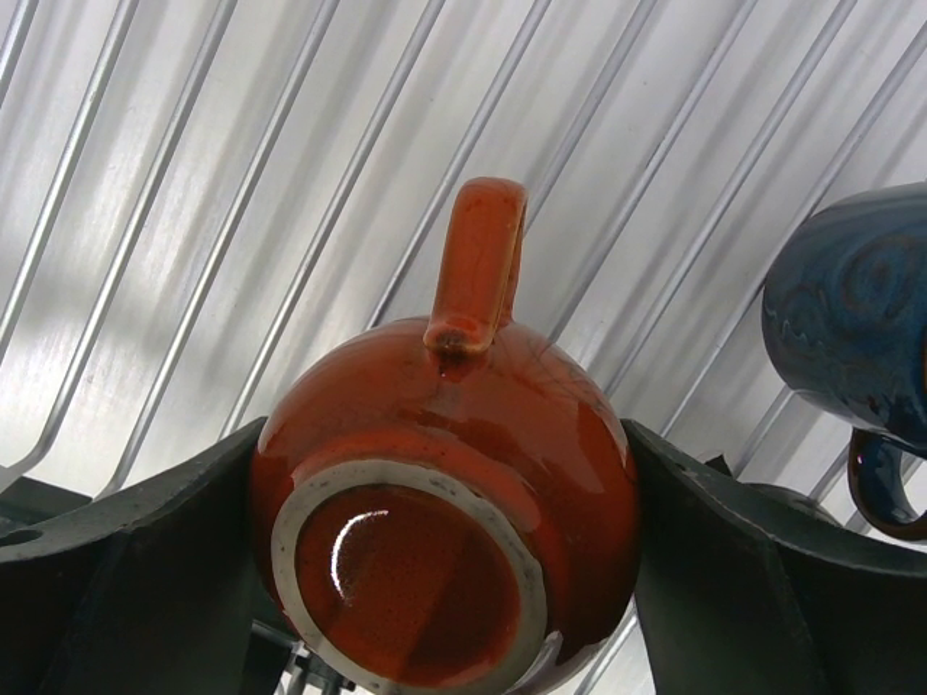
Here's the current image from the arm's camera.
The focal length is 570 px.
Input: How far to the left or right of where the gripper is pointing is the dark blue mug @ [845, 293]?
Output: right by 8.9 centimetres
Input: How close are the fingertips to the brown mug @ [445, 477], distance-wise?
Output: 6.3 centimetres
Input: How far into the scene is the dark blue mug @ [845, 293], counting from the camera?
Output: 12.6 centimetres
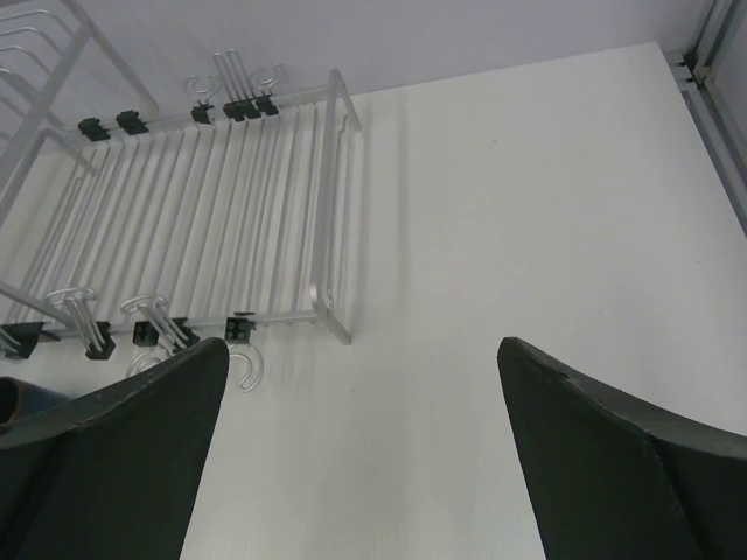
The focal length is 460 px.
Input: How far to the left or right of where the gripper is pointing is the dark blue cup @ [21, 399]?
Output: left by 32.2 centimetres
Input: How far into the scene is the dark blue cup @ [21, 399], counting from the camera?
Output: 41.9 centimetres
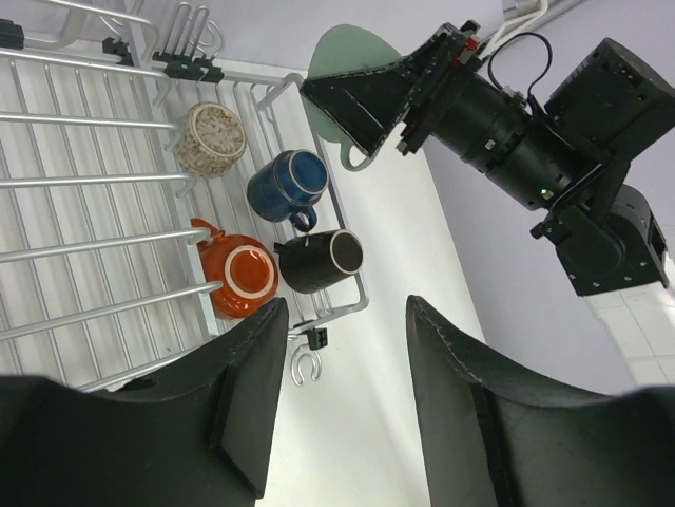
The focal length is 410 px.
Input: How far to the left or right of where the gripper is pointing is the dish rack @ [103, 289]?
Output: left by 22.8 centimetres
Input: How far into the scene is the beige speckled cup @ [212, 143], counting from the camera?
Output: 41.1 centimetres
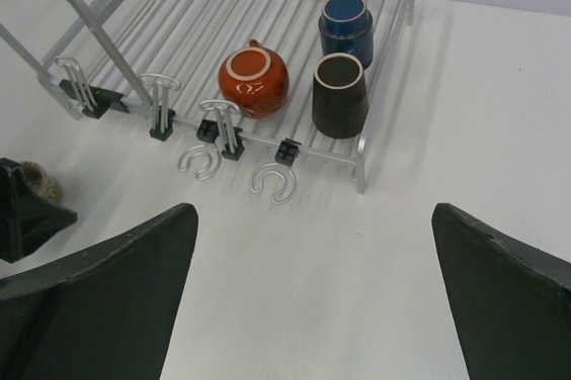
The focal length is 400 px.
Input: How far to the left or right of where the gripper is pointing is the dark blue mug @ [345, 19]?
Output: right by 2.9 centimetres
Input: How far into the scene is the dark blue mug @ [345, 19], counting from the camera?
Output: 44.0 centimetres
